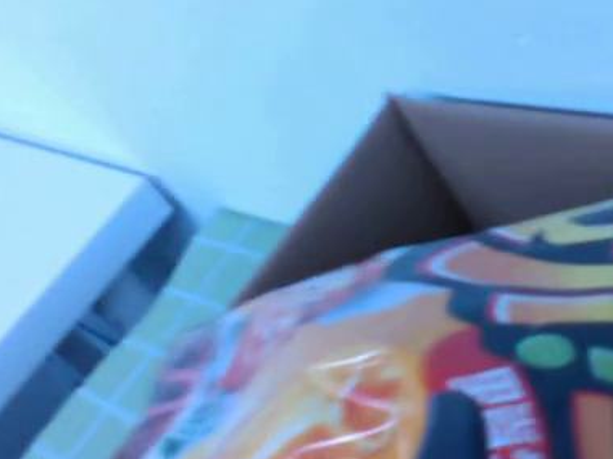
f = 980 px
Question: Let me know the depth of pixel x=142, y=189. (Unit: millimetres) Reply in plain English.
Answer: The distance between the lens and pixel x=142, y=189 is 669 millimeters.

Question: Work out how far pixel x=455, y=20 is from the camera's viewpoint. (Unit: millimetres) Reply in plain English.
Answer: The camera sees pixel x=455, y=20 at a depth of 336 millimeters.

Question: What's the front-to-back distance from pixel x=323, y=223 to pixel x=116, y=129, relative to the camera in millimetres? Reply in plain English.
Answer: Pixel x=116, y=129 is more remote from the camera than pixel x=323, y=223 by 278 millimeters.

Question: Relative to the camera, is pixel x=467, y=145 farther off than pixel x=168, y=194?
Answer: No.

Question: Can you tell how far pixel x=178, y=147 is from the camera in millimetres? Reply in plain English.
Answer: Measured from the camera, pixel x=178, y=147 is 598 millimeters away.

